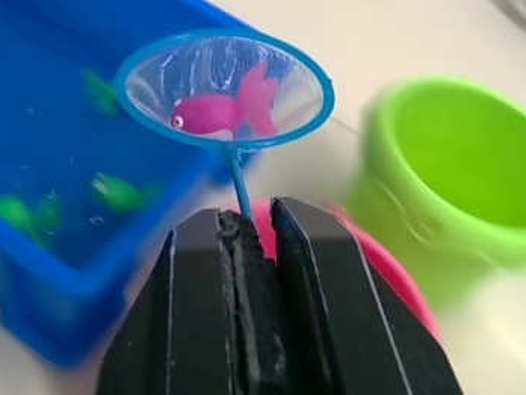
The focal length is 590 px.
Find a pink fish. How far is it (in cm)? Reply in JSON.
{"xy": [210, 114], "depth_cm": 20.3}
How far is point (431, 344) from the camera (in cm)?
6.3
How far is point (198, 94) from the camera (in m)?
0.211
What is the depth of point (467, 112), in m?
0.328
